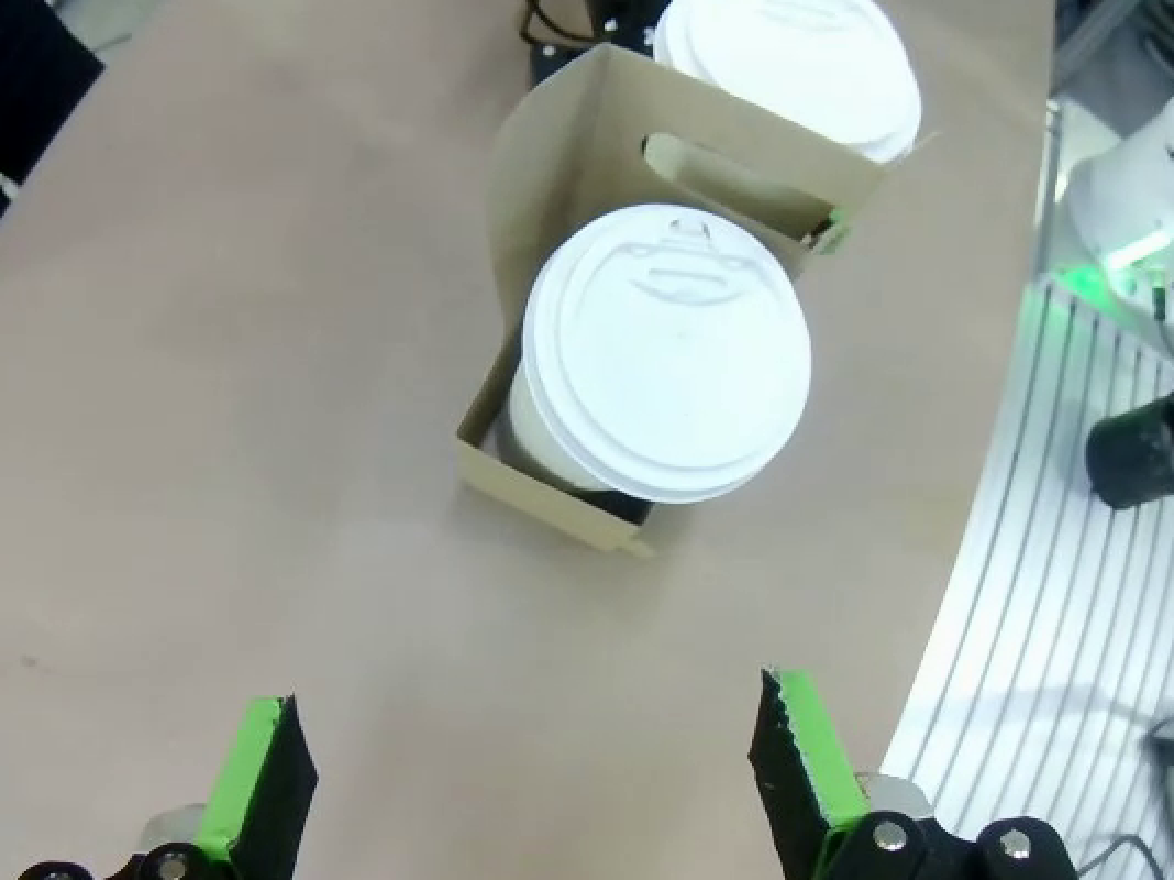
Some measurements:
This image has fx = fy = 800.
[request] I'm curious how wide the white paper cup located at 662,379 is. Report lengths in inches. Digits only.
[reply] 3.4
[request] How far is the white paper cup located at 662,379 from where the picture was taken? Report lengths in inches. Digits only.
[reply] 8.8
